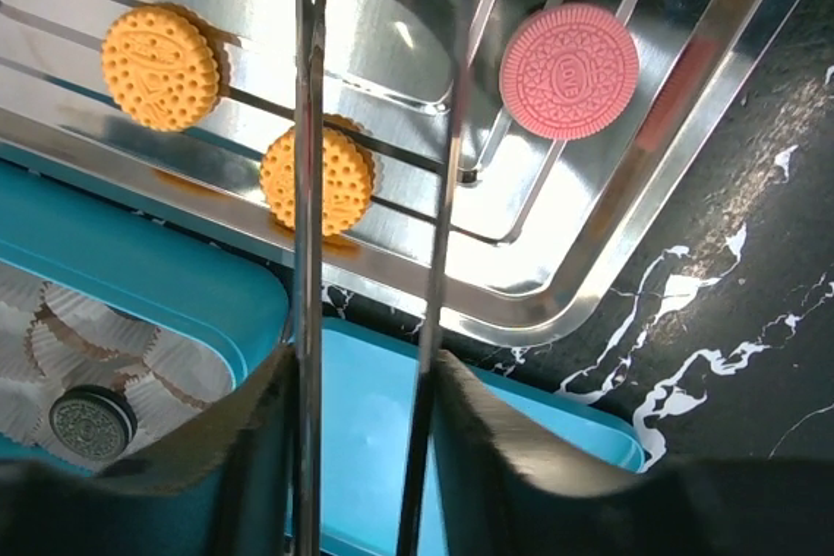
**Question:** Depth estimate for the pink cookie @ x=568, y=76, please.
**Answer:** About 19.6cm

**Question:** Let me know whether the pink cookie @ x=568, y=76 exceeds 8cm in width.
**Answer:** Nope

